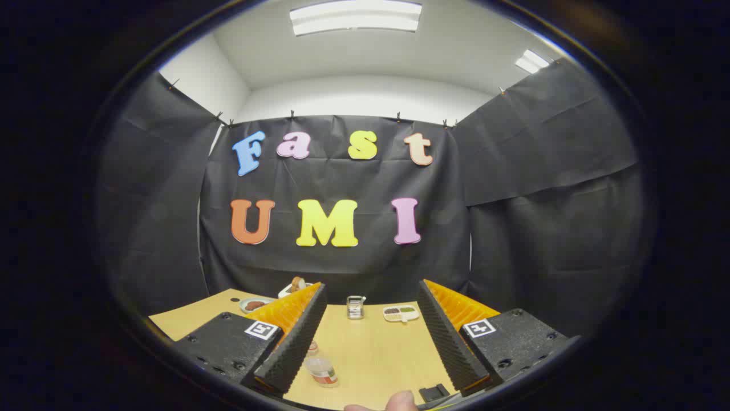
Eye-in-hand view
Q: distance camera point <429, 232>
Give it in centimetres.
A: 107.9
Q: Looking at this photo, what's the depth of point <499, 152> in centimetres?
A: 84.5
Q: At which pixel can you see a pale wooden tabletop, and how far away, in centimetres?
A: <376, 348>, 45.7cm
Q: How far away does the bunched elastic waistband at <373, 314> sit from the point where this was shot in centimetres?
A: not in frame
